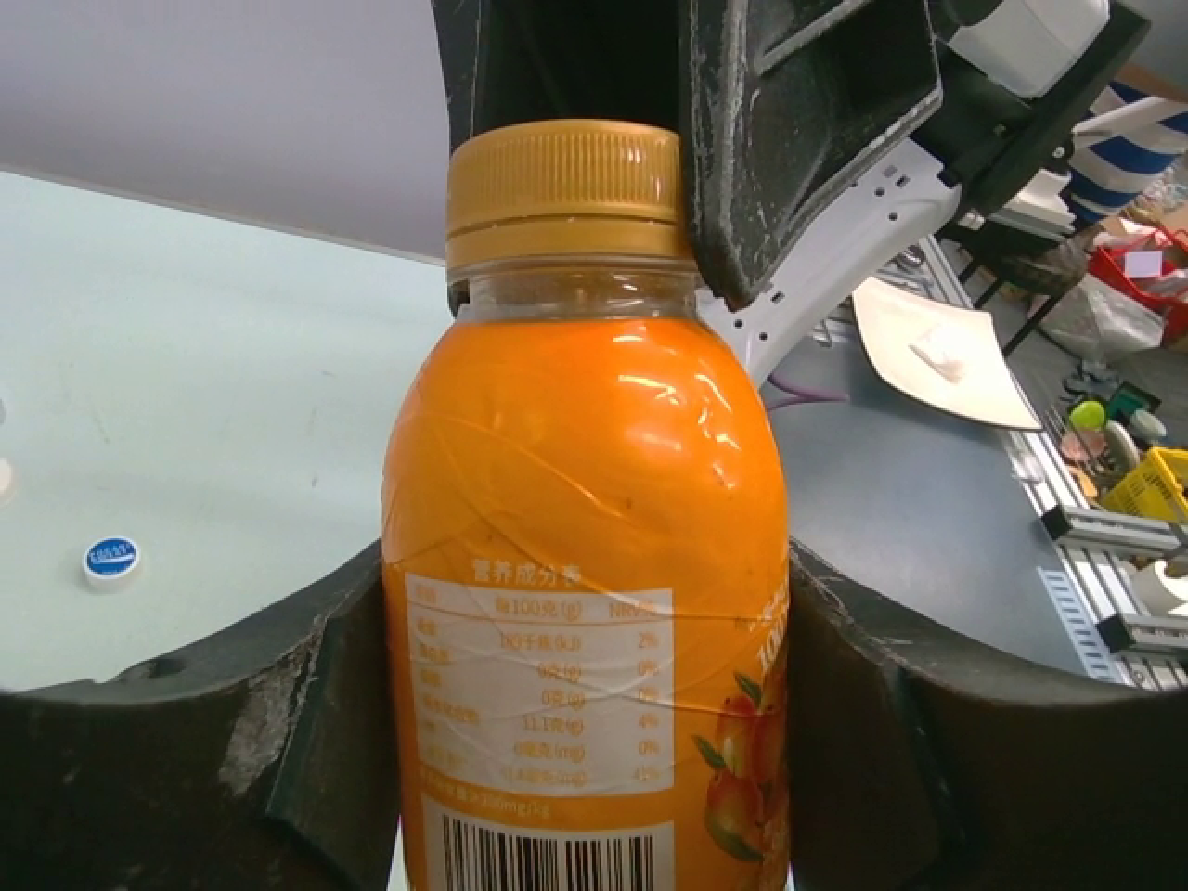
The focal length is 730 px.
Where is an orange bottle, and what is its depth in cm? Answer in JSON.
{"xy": [585, 464], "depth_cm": 8.8}
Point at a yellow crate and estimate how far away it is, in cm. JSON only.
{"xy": [1155, 487], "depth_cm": 207.7}
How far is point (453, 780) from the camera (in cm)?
9.6
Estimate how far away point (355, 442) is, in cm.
54.7
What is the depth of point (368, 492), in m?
0.524
